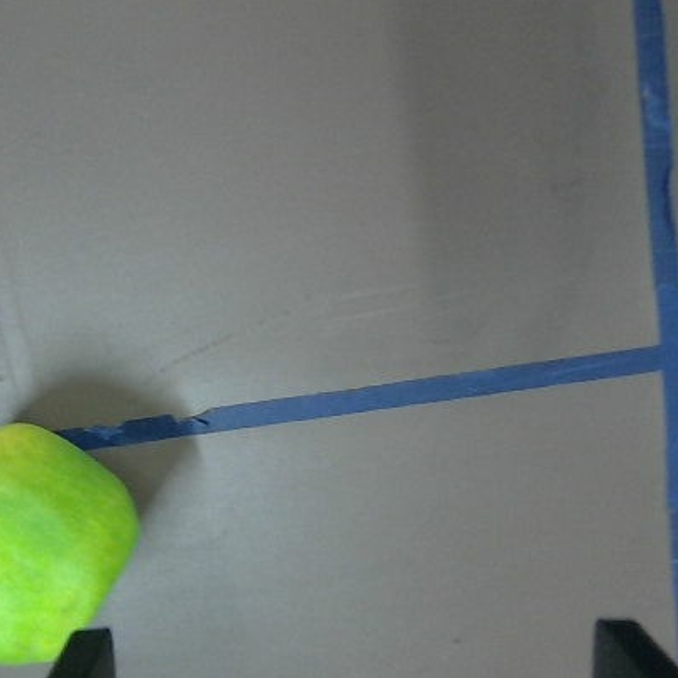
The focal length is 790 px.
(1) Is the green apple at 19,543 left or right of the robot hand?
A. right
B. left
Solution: B.
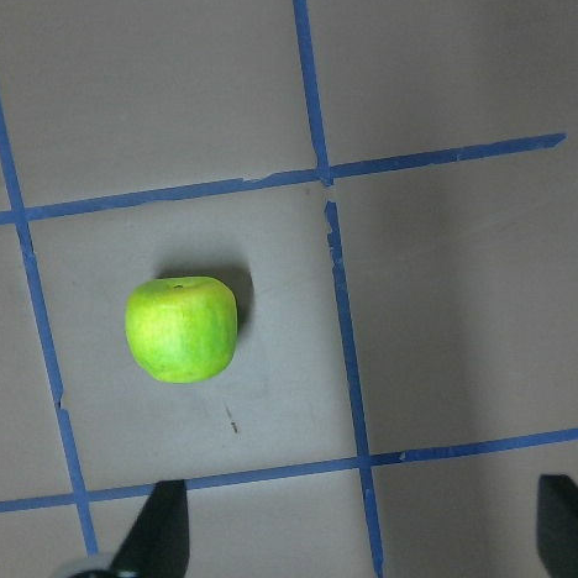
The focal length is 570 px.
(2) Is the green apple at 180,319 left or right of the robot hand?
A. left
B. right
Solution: A.
